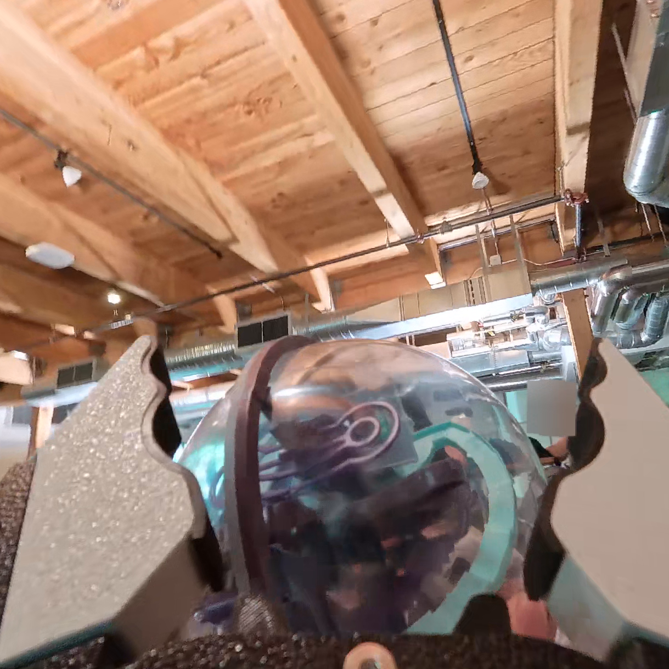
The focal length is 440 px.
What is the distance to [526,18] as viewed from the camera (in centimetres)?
239.4

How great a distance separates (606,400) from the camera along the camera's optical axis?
0.303 ft

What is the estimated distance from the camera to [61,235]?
3.704 meters

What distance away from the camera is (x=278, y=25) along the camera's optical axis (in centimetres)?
203.8

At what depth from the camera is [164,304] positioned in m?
4.595

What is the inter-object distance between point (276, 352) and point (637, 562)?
119mm

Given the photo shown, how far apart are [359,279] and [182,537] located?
5022 mm

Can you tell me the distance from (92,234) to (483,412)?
437.6cm

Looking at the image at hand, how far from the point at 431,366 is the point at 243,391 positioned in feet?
0.236

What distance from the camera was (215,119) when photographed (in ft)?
9.774

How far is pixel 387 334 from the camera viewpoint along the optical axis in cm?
427.6

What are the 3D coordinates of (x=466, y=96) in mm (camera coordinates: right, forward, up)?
(845, 2840, 1469)

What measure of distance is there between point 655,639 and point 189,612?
69 mm

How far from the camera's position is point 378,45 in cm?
253.5

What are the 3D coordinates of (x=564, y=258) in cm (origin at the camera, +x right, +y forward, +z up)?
(219.8, 407.5, 70.2)

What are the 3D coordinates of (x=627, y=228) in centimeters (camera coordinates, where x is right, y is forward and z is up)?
(268.5, 389.2, 94.7)

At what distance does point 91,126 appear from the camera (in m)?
2.602
